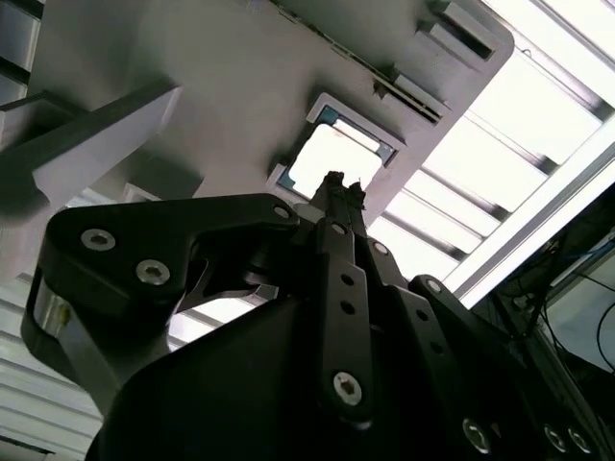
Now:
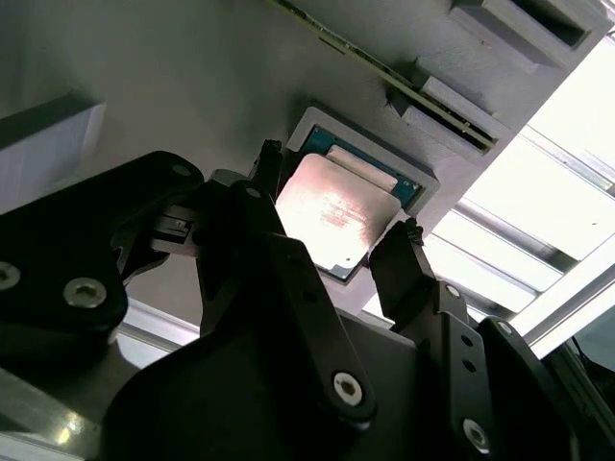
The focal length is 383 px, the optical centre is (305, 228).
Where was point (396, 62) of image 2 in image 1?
[380, 66]
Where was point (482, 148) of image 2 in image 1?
[433, 122]
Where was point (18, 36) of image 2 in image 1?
[130, 40]
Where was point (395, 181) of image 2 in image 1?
[378, 145]
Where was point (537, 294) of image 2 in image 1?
[483, 239]
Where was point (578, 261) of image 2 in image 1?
[510, 213]
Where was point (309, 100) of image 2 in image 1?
[322, 88]
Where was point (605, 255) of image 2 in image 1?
[529, 209]
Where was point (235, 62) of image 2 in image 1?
[274, 62]
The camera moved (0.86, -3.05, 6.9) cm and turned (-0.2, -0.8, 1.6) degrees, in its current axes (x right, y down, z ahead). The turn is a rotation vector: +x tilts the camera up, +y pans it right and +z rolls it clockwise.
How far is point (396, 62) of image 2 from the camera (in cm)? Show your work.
Match in image 1: (380, 66)
Lens distortion: small
Corrected for the turn = (380, 66) rotated by (0.2, 0.8, -1.6) degrees = (381, 62)
Shift in x = 381 - 396 = -15 px
Pixels from centre = 381 - 305 = 76 px
Depth = (focal length * move right - pixels from centre * move ahead) / shift = (383 * 0.86 - 76 * 6.9) / (-15) = (329.38 - 524.4) / (-15) = -195.02 / (-15) = 13.0 cm
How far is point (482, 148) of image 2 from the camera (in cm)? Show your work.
Match in image 1: (433, 122)
Lens distortion: small
Corrected for the turn = (433, 122) rotated by (0.2, 0.8, -1.6) degrees = (436, 116)
Shift in x = 436 - 482 = -46 px
Pixels from centre = 436 - 305 = 131 px
Depth = (focal length * move right - pixels from centre * move ahead) / shift = (383 * 0.86 - 131 * 6.9) / (-46) = (329.38 - 903.9) / (-46) = -574.52 / (-46) = 12.5 cm
